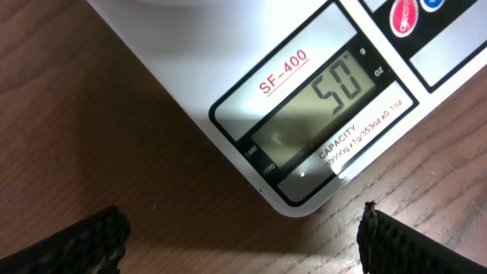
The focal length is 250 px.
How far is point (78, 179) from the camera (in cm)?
12.7
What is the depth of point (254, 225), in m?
0.122
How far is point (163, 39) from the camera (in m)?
0.096
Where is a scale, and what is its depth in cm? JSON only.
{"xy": [305, 80], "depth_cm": 9.9}
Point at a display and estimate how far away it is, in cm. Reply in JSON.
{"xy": [303, 122], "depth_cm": 10.1}
